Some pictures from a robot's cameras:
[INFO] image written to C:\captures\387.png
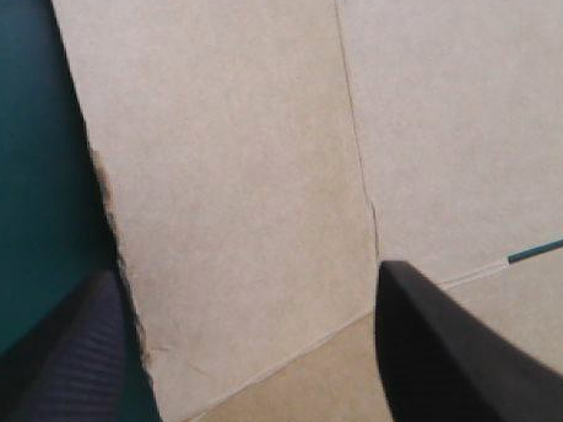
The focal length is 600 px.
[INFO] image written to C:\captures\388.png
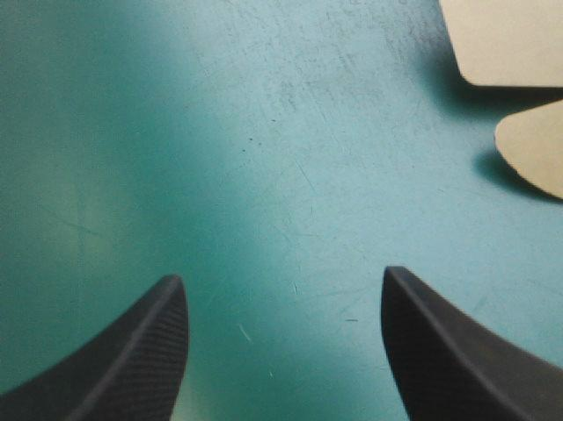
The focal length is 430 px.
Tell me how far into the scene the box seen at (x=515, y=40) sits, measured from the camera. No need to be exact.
42 centimetres, roughly.
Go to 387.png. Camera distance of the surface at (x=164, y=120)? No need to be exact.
I'd say 20 centimetres.
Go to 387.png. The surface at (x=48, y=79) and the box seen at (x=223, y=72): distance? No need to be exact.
The distance is about 6 centimetres.
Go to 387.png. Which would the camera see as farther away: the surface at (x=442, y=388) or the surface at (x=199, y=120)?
The surface at (x=199, y=120) is more distant.
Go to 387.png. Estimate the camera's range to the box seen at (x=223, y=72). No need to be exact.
Looks like 20 centimetres.
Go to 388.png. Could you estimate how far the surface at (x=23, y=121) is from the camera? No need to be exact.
Its depth is about 46 centimetres.
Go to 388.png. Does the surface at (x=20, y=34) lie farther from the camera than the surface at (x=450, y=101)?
Yes
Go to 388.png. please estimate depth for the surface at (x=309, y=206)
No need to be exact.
39 centimetres from the camera.
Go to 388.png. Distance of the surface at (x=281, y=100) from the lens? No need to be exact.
The surface at (x=281, y=100) sits about 43 centimetres away.
